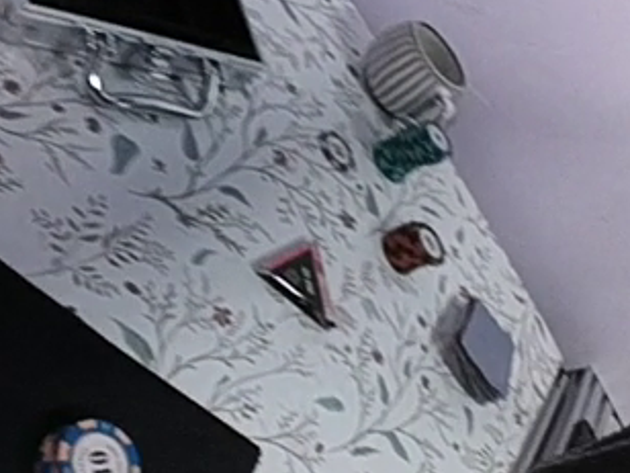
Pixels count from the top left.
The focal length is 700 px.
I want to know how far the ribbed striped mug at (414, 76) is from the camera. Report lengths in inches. ~25.6 inches
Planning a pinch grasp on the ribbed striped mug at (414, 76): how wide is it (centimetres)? ~9.8 centimetres
